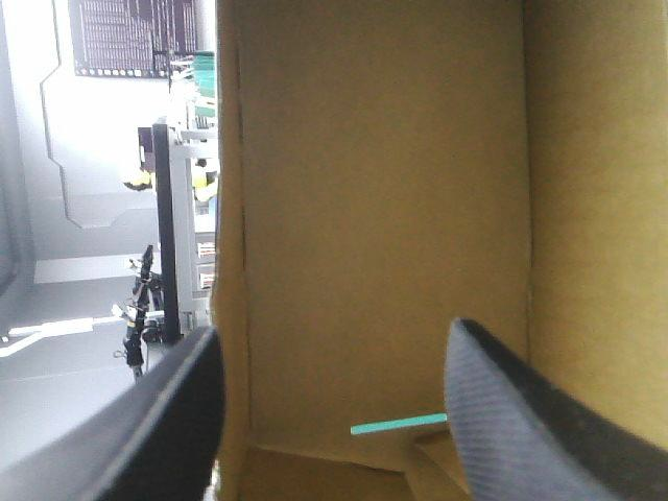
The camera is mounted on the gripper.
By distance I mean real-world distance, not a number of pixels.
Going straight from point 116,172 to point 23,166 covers 781 millimetres.
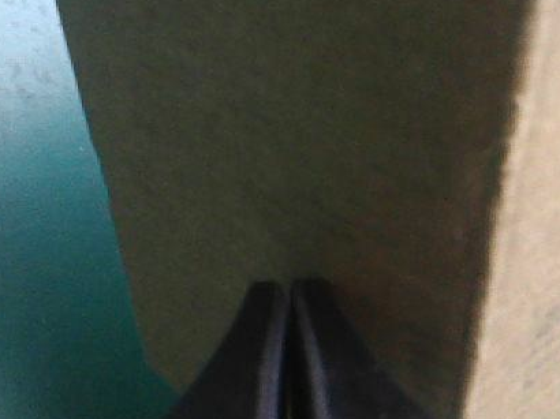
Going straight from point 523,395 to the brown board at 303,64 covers 71 millimetres.
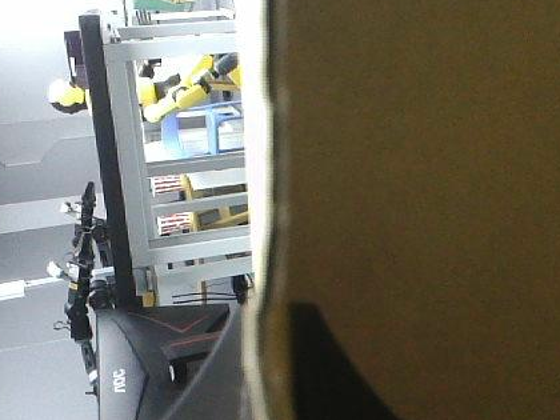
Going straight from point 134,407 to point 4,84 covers 4111 millimetres.
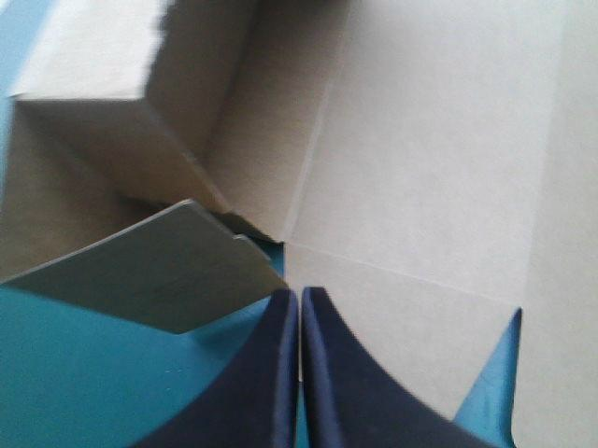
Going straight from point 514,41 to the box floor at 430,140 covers 118 millimetres.
